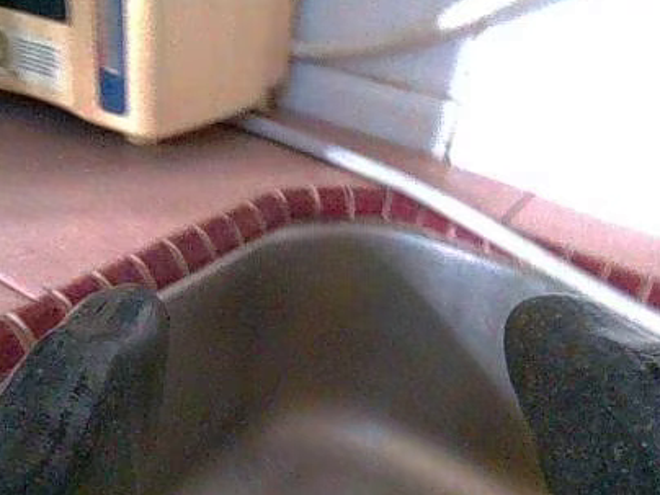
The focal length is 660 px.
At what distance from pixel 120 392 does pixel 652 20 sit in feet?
1.15

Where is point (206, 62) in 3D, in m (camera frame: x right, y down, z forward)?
(-0.062, -0.092, 0.328)

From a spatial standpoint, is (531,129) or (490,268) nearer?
(490,268)

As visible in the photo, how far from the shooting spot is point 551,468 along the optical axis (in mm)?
86

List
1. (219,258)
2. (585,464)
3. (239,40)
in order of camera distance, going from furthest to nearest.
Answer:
1. (239,40)
2. (219,258)
3. (585,464)

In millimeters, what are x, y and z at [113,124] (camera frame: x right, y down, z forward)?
(-105, -59, 312)

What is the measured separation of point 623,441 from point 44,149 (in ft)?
1.07

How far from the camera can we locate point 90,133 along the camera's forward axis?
357mm

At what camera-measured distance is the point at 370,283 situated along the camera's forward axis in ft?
1.15

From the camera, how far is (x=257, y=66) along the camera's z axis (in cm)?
37.3

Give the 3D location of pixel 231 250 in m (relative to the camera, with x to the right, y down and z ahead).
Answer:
(-0.046, 0.002, 0.297)

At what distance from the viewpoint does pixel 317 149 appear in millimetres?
376

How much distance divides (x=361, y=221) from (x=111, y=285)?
146 millimetres

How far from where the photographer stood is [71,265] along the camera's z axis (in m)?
0.25

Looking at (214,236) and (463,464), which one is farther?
(463,464)

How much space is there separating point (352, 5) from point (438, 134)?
0.10 metres

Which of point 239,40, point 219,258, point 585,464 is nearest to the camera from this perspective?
point 585,464

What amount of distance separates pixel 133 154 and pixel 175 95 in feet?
0.15

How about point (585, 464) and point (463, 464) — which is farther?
point (463, 464)

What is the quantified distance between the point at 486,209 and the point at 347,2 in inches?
6.29

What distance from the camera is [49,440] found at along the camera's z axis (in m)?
0.06

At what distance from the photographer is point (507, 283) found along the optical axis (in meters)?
0.33

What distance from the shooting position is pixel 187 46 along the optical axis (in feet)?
1.02
